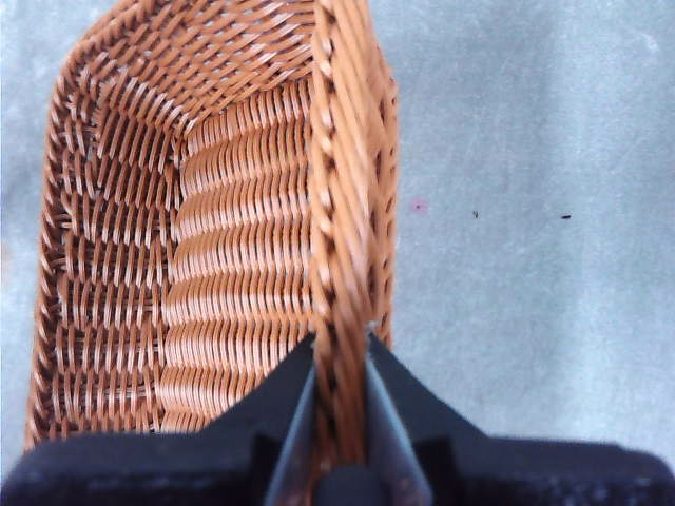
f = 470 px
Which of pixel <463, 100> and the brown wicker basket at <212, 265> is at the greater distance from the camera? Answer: pixel <463, 100>
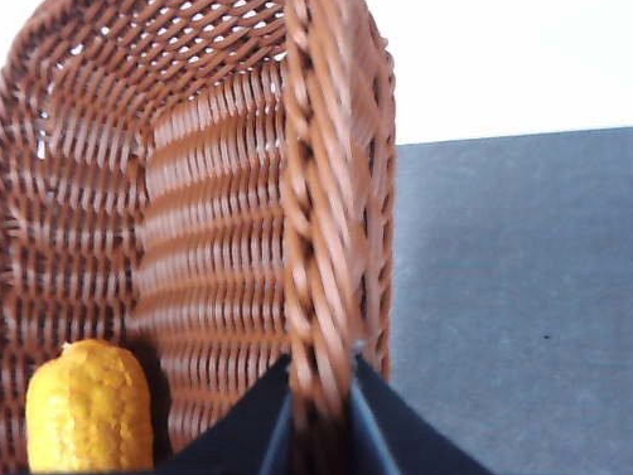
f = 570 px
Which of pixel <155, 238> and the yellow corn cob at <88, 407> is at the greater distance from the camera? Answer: pixel <155, 238>
